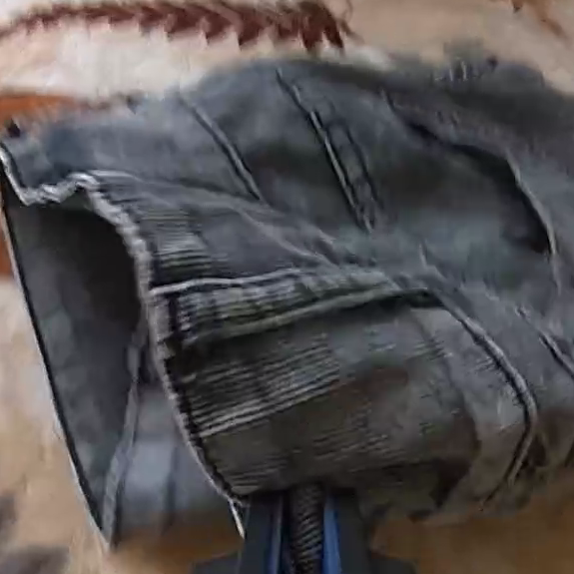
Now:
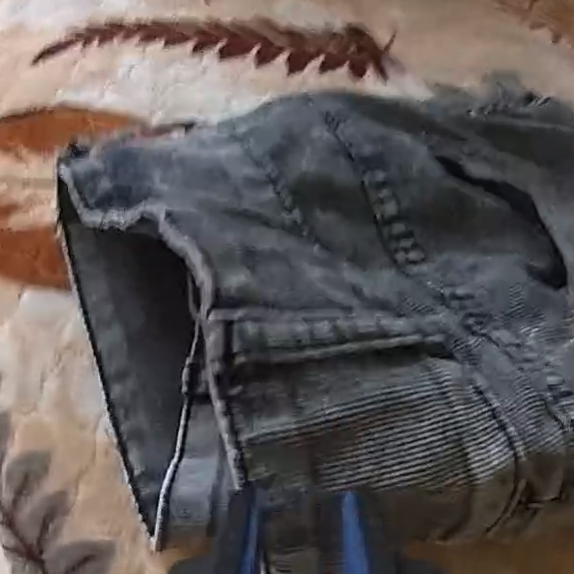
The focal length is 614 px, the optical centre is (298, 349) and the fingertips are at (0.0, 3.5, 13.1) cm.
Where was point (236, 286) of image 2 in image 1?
[178, 251]
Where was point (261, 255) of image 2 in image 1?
[207, 215]
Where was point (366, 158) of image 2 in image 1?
[327, 121]
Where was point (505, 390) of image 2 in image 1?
[508, 342]
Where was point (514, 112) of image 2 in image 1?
[479, 79]
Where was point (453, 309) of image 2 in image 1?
[433, 265]
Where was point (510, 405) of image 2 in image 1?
[516, 356]
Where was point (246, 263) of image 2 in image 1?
[190, 226]
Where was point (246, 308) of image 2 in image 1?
[192, 280]
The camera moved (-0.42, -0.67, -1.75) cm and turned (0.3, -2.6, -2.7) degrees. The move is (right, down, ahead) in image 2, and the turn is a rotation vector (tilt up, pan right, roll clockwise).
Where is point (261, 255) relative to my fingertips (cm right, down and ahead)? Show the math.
Same point in image 1: (207, 215)
Lens distortion: small
With the camera's turn undone = (207, 215) rotated by (-0.3, 2.6, 2.7) degrees = (242, 216)
Disparity in y = 216 - 255 = -39 px
Pixels from centre = 216 - 349 = -133 px
Depth = (focal length * move down - pixels from centre * move ahead) / disparity = (614 * (-0.67) - (-133) * (-1.75)) / (-39) = (-411.38 - 232.75) / (-39) = -644.13 / (-39) = 16.5 cm
Right of the camera = (x - centre x) * depth / focal length = (261 - 298) * 16.5 / 614 = -1.0 cm
Down from the camera = (y - centre y) * depth / focal length = (255 - 349) * 16.5 / 614 = -2.5 cm
From the fingertips = (right, down, depth) - fingertips = (-1.0, -2.5, 16.5) - (0.0, 3.5, 13.1) = (-1.0, -6.0, 3.4) cm
Would the fingertips close on that exact spot? no
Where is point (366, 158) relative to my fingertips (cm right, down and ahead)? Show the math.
Same point in image 1: (327, 121)
Lens distortion: too large to triangulate
Depth by eye ≈ 21.7 cm
Right of the camera ≈ 2.5 cm
Down from the camera ≈ -7.0 cm
From the fingertips = (right, down, depth) - fingertips = (2.5, -7.0, 21.7) - (0.0, 3.5, 13.1) = (2.5, -10.5, 8.6) cm
Would the fingertips close on that exact spot? no
